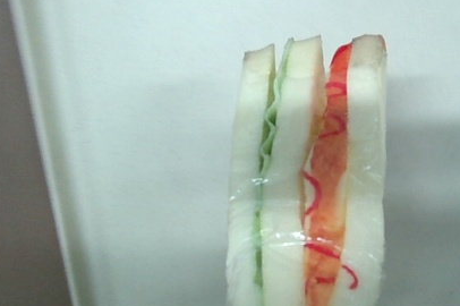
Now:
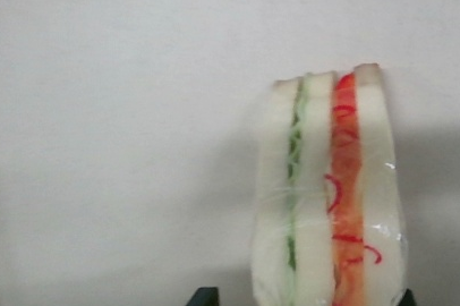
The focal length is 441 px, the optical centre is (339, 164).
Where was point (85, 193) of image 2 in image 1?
[151, 101]
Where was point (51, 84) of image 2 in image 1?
[128, 7]
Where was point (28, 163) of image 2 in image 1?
[106, 74]
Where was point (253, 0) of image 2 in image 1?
out of view
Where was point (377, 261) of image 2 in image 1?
moved
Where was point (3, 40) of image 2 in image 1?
out of view
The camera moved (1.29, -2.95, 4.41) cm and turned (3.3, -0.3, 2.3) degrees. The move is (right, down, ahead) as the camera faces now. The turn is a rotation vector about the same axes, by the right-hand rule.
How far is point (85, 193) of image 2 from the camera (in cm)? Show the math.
Same point in image 1: (151, 101)
Lens distortion: small
With the camera's turn undone = (151, 101) rotated by (-3.3, 0.3, -2.3) degrees = (153, 134)
Parallax in x = 153 − 85 = 68 px
Pixels from centre = 153 − 339 = -186 px
Depth = (focal length × move right − pixels from centre × move ahead) ÷ parallax = (441 × 1.29 − (-186) × 4.41) ÷ 68 = (568.89 − (-820.26)) ÷ 68 = 1389.15 ÷ 68 = 20.4 cm
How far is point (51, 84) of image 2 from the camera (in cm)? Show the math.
Same point in image 1: (128, 7)
Lens distortion: small
With the camera's turn undone = (128, 7) rotated by (-3.3, 0.3, -2.3) degrees = (129, 44)
Parallax in x = 129 − 51 = 78 px
Pixels from centre = 129 − 339 = -210 px
Depth = (focal length × move right − pixels from centre × move ahead) ÷ parallax = (441 × 1.29 − (-210) × 4.41) ÷ 78 = (568.89 − (-926.1)) ÷ 78 = 1494.99 ÷ 78 = 19.2 cm
